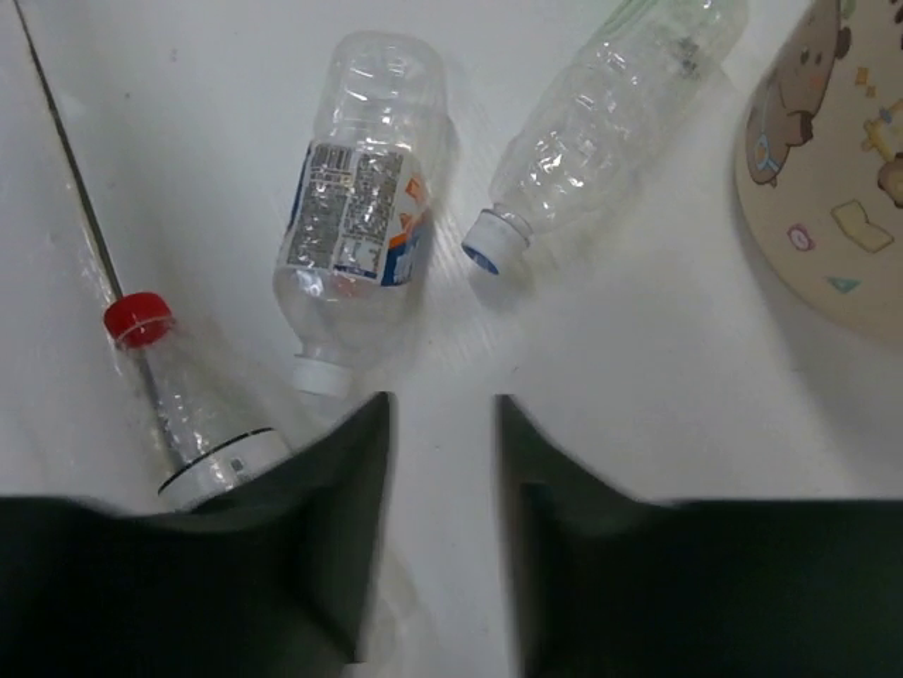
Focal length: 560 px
<question>Suppose a camera move to centre the red-capped bottle at (185, 410) is too large. Which side of centre will the red-capped bottle at (185, 410) end up on, left or right?</question>
<answer>Right</answer>
<question>If paper is unrolled rightward across the image from beyond both, which of the red-capped bottle at (185, 410) or the blue cap at (495, 242) vanishes under it first?</question>
<answer>The red-capped bottle</answer>
<question>Suppose the picture is drawn on a screen starting at its bottom row. Which shows up first, the red-capped bottle at (185, 410) or the blue-white label at (360, 228)?</question>
<answer>The red-capped bottle</answer>
<question>Hand placement for shoving the blue-white label at (360, 228) away from the gripper: left or right side of it, from the camera's view?</question>
<answer>Right</answer>
<question>In pixel coordinates where y counts downward from the top row, which of the red-capped bottle at (185, 410) or the blue cap at (495, 242) has the larger y value?</question>
<answer>The red-capped bottle</answer>
